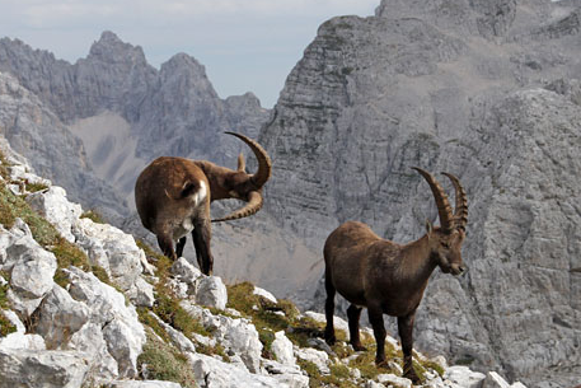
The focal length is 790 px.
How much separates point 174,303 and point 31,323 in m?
5.20

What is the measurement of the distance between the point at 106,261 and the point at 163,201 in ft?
20.5

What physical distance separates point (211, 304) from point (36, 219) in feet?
17.6

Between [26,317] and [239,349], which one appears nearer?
[26,317]

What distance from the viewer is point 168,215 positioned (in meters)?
20.1

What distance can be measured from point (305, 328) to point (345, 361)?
7.12 ft

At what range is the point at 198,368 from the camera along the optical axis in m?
11.7

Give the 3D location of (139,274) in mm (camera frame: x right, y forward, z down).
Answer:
(-2609, 14210, 1419)

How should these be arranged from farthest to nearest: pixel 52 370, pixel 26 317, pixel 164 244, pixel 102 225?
pixel 164 244 → pixel 102 225 → pixel 26 317 → pixel 52 370

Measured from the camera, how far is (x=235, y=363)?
13707 mm

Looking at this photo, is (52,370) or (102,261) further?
(102,261)

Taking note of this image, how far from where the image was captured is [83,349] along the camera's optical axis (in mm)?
9797

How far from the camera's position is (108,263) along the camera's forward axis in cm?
1388

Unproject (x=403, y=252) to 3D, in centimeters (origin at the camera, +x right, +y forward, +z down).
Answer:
(285, 1954, 147)

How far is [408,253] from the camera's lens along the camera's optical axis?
19307mm

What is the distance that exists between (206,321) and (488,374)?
10960 mm

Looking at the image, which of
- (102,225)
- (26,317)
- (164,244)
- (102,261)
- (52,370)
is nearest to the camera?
(52,370)

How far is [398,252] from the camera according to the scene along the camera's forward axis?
19714 millimetres

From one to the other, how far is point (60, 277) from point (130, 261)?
9.42 feet

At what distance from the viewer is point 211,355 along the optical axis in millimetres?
13423

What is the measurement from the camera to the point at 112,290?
11.6 meters

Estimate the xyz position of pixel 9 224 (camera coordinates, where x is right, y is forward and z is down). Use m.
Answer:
(-3.68, 11.05, 0.42)

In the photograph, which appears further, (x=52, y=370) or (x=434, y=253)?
(x=434, y=253)
